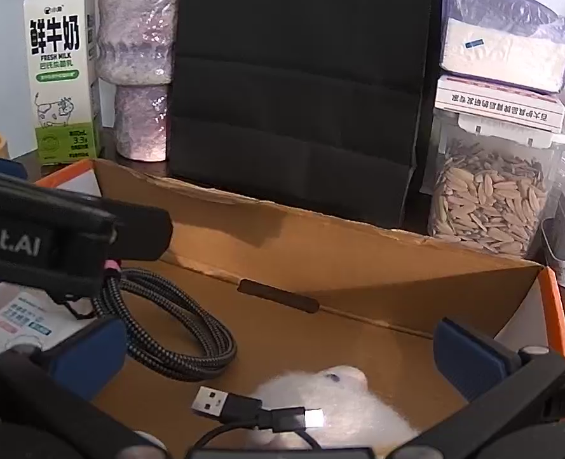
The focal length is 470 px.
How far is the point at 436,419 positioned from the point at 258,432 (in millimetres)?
113

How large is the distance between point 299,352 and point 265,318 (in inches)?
1.44

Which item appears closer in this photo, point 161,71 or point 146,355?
point 146,355

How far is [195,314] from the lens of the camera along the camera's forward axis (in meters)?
0.28

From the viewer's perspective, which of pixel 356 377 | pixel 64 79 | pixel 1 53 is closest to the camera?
pixel 356 377

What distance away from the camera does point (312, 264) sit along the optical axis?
301mm

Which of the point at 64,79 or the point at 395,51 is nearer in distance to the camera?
the point at 395,51

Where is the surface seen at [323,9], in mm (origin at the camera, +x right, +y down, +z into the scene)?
(35, -186, 370)

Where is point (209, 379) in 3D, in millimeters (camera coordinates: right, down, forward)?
(-40, 83, 251)

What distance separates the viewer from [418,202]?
428 millimetres

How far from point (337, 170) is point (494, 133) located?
0.478 feet

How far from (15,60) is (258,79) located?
577 mm

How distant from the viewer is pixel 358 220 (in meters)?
0.43

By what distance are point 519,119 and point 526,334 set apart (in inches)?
6.18

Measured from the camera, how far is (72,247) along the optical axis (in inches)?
4.41

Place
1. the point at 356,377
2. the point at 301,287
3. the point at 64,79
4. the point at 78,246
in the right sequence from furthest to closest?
the point at 64,79 → the point at 301,287 → the point at 356,377 → the point at 78,246

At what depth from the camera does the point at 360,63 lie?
1.226ft

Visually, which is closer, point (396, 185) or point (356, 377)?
point (356, 377)

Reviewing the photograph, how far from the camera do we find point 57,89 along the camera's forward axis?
0.47 m

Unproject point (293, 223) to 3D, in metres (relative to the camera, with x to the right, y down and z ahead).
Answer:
(0.007, -0.004, 0.292)

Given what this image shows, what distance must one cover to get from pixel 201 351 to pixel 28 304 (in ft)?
0.34

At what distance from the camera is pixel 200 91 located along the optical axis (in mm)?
457

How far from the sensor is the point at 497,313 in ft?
0.86
